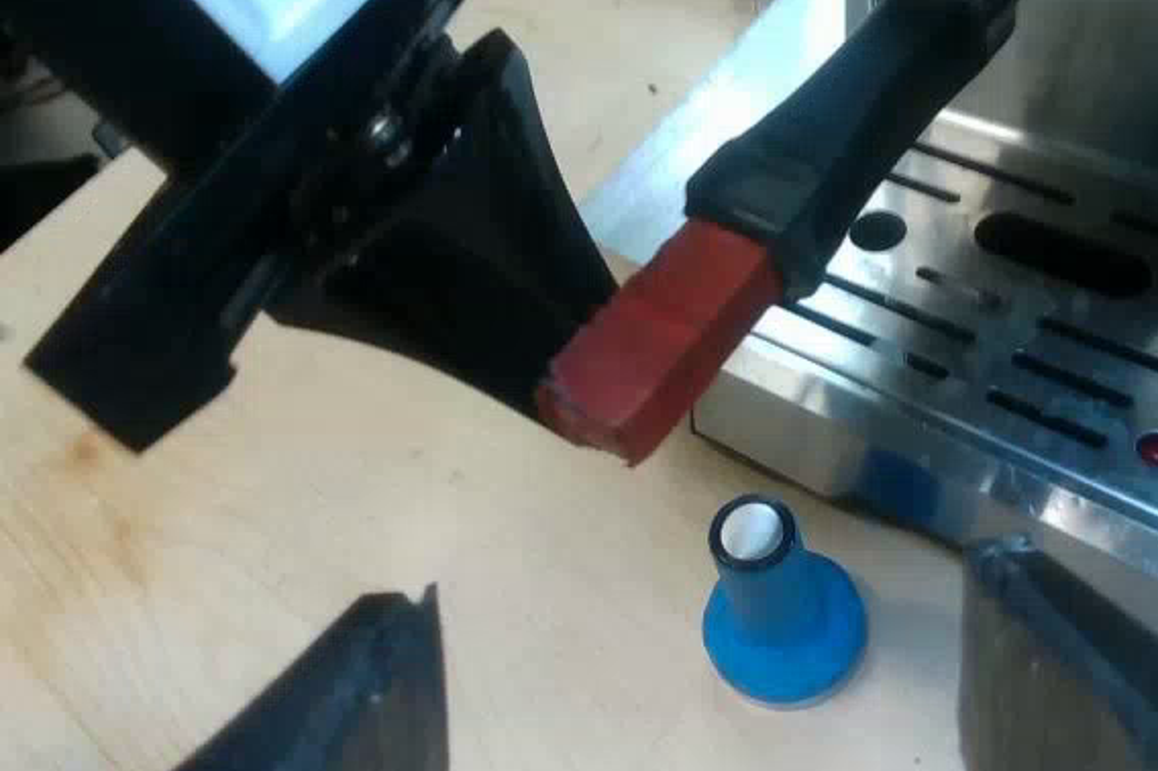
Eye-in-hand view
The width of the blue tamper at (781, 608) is 4.8 cm.
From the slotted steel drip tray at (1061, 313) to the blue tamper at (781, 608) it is 12.4 cm.
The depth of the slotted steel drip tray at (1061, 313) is 37.8 cm.
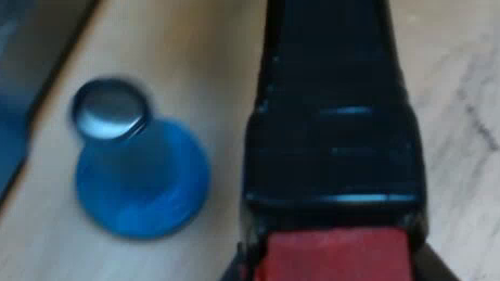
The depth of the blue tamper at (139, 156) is 21.2 cm.
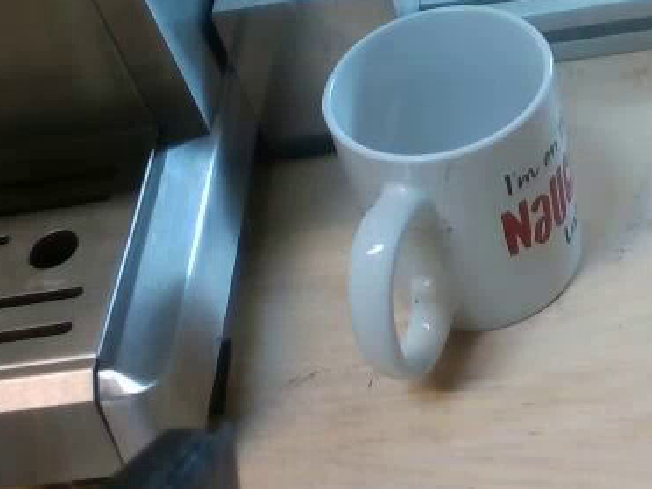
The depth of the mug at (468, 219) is 36.3 cm.
